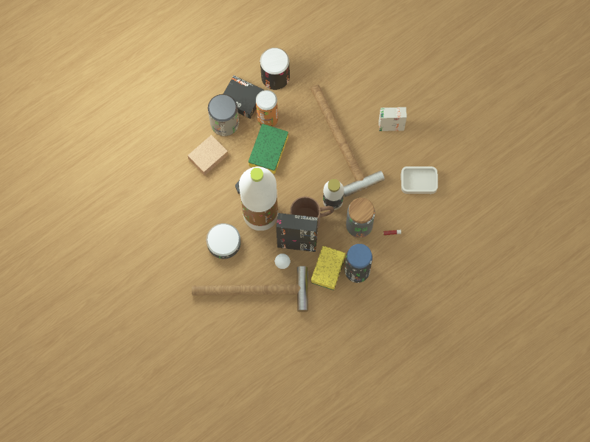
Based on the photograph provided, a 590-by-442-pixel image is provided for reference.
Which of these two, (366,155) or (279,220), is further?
(366,155)

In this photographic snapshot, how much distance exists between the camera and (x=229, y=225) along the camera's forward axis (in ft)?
11.028

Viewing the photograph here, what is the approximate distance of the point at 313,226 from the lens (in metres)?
3.208

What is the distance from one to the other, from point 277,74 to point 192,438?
928 mm

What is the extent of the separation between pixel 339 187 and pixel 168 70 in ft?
1.915

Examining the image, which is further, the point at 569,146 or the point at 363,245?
the point at 569,146

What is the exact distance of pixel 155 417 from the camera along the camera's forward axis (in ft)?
10.679

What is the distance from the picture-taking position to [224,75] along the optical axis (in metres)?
3.516

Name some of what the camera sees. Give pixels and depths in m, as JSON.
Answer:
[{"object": "bottle", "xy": [333, 194], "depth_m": 3.308}, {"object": "box", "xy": [392, 118], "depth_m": 3.387}]

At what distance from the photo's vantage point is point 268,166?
340.6 centimetres

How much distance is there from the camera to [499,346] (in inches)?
129.97

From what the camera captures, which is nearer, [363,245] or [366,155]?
[363,245]

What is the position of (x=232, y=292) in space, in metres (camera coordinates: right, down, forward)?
(-0.153, 0.175, 3.321)

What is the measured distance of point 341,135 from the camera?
135.38 inches

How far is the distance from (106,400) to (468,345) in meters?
0.889

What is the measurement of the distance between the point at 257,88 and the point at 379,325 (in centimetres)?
68.7

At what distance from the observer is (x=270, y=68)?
3401 mm

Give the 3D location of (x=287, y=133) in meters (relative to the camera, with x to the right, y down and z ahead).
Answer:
(-0.018, -0.222, 3.433)
